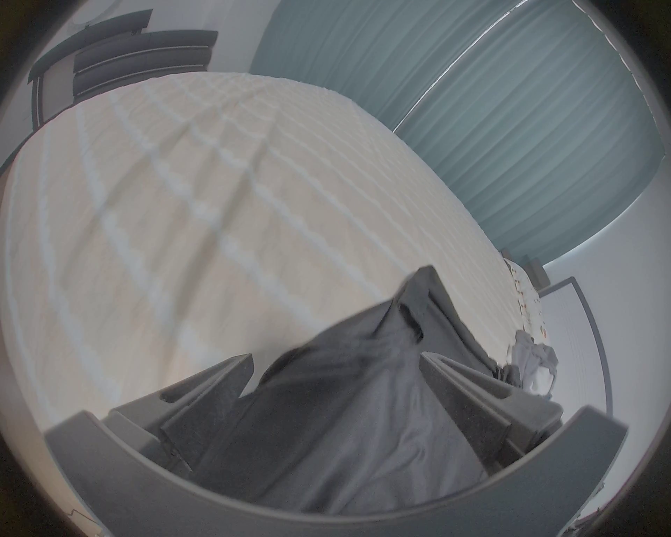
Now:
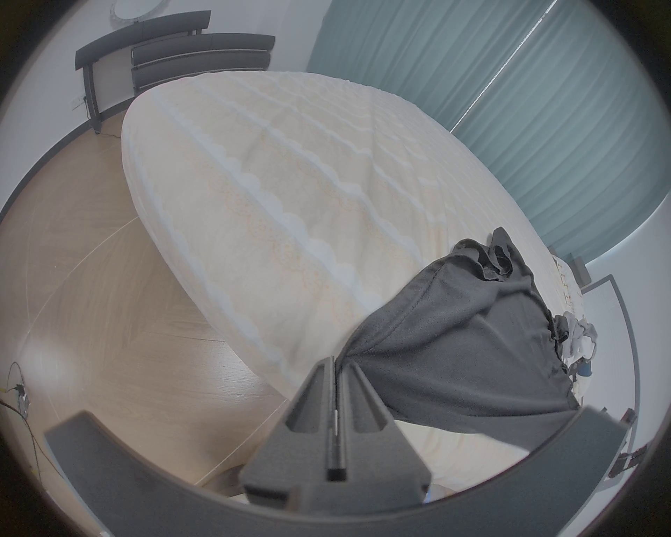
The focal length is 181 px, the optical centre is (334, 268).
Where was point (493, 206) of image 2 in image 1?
[409, 217]
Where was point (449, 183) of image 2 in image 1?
[292, 196]
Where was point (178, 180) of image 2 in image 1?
out of view
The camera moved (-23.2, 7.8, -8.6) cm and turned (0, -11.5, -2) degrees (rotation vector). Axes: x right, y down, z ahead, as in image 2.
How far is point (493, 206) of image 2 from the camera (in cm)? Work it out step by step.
Same point in image 1: (409, 217)
Lens distortion: too large to triangulate
Depth ≈ 40.2 cm
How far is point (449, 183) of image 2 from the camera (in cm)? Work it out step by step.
Same point in image 1: (292, 196)
Lens distortion: too large to triangulate
Depth ≈ 30.1 cm
